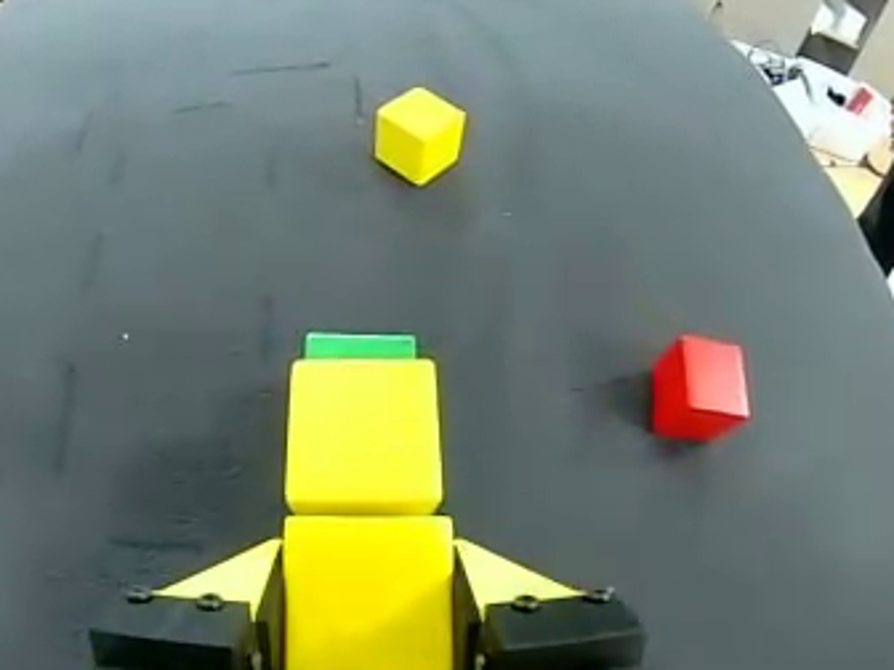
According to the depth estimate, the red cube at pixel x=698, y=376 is seven inches from the camera.
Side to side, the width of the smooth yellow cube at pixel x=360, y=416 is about one inch.
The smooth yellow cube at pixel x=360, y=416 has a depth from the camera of four inches.
